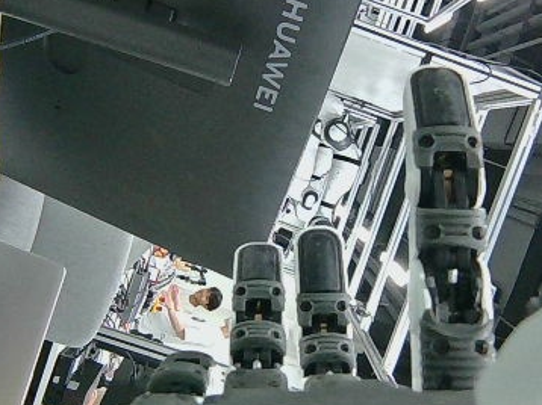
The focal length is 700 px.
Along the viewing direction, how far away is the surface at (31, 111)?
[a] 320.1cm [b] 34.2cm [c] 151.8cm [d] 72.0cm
[d] 72.0cm
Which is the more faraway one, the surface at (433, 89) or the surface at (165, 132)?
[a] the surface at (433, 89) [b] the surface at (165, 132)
[b] the surface at (165, 132)
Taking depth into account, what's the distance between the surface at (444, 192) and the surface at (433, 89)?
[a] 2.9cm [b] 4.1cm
[a] 2.9cm
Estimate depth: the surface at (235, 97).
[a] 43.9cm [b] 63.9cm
[b] 63.9cm
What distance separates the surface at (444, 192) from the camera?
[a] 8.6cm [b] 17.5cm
[b] 17.5cm
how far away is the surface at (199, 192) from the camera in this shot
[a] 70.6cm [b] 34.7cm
[a] 70.6cm
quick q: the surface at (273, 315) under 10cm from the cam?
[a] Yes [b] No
[b] No
